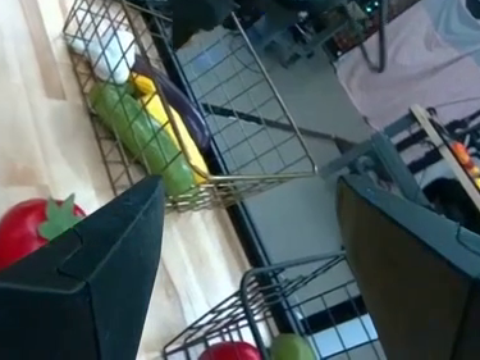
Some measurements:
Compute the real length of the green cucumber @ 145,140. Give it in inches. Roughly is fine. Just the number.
6
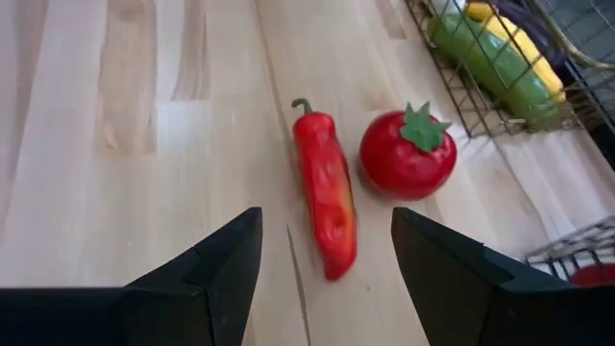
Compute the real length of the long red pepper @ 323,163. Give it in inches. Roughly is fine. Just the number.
5
